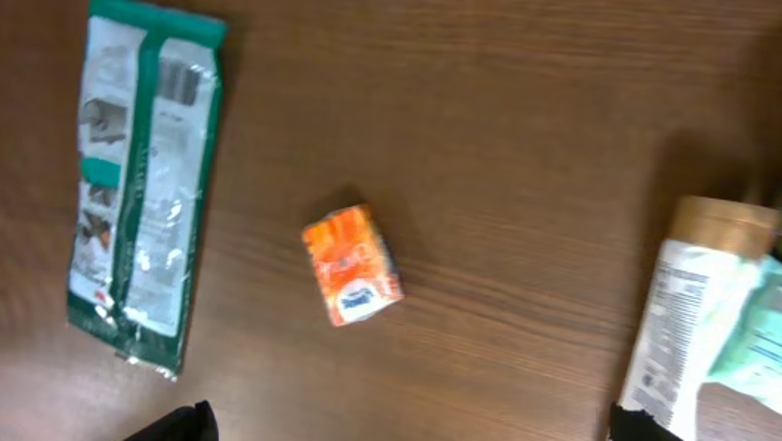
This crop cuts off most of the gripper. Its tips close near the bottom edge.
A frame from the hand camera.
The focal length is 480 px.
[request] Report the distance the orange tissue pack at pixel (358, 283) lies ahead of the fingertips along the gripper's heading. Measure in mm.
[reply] 230 mm.
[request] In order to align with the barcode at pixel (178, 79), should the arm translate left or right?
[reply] Left.
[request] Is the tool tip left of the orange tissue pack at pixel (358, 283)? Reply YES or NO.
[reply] NO.
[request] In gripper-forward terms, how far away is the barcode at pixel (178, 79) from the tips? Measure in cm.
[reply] 32.3 cm.
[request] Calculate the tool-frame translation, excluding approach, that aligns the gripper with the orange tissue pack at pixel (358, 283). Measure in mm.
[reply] Left 32 mm, down 83 mm.
